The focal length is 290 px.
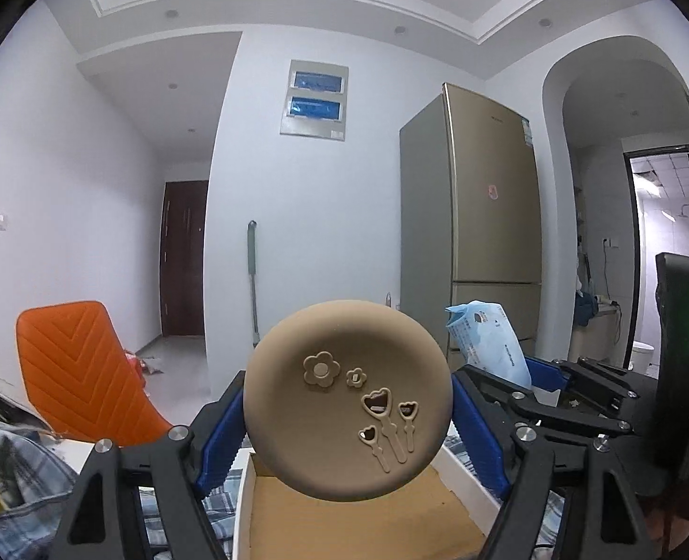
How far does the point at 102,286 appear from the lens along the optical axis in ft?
6.379

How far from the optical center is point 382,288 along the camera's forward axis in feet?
4.728

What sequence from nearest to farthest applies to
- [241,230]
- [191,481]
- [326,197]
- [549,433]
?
[191,481], [549,433], [241,230], [326,197]

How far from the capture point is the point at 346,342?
97 millimetres

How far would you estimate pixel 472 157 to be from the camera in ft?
3.197

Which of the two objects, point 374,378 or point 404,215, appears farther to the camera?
point 404,215

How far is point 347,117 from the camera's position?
135.9 cm

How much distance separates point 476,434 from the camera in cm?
7.7

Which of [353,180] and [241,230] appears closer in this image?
[241,230]

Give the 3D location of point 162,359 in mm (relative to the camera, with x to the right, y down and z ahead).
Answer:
(-2001, 838, 2632)

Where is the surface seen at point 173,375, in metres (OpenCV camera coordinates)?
(-1.626, 0.876, 2.284)

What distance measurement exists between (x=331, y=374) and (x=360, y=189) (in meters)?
1.389

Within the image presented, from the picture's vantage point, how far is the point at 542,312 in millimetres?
1320

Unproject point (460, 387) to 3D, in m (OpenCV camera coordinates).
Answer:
(0.044, 0.041, 0.098)

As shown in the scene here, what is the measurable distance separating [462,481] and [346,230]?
48.63 inches

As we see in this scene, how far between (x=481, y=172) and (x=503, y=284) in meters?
0.454

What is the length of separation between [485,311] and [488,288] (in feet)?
3.161

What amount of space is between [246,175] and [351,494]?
4.521 ft

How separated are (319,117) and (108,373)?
4.665 feet

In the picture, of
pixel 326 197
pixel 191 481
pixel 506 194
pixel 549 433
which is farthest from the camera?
pixel 326 197

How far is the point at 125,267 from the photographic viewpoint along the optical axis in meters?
2.410

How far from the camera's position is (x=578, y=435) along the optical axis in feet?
0.259

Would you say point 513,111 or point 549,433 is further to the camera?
point 513,111
